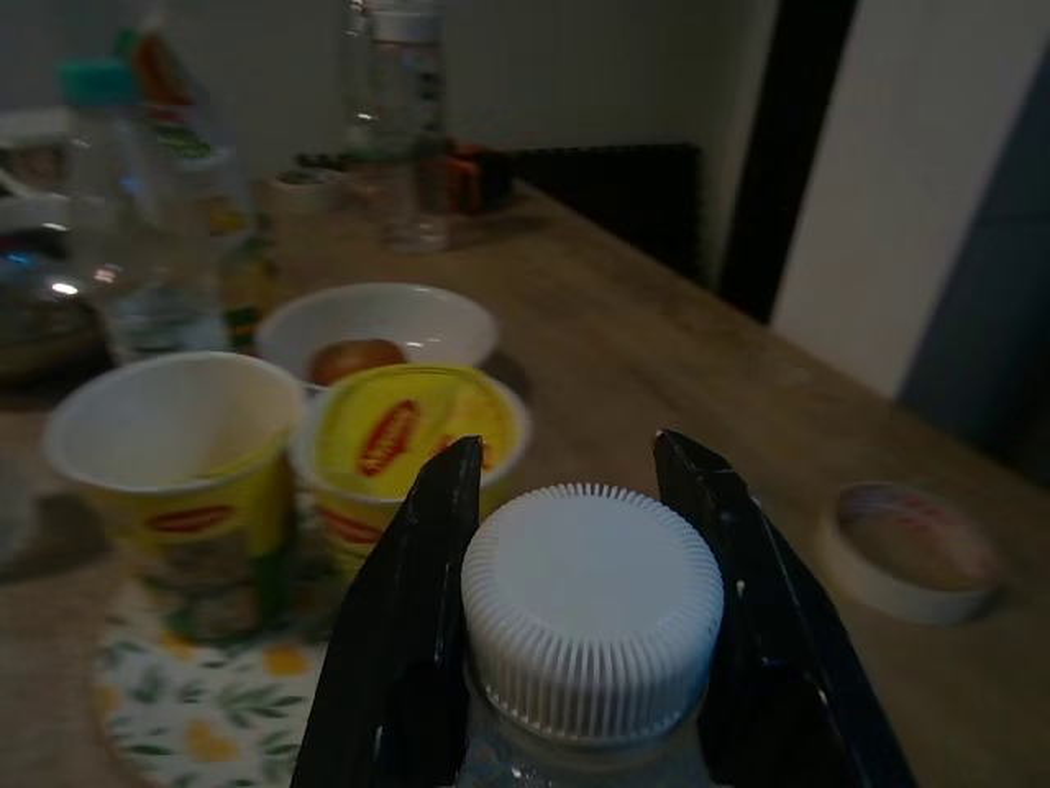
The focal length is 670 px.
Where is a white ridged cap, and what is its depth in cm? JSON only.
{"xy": [593, 590], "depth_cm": 6.8}
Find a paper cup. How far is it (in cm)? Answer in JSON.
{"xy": [173, 442], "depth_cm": 29.0}
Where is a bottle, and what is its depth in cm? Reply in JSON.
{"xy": [143, 258], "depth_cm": 32.9}
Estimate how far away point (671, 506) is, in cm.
9.5
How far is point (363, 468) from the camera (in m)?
0.271
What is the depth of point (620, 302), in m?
0.617
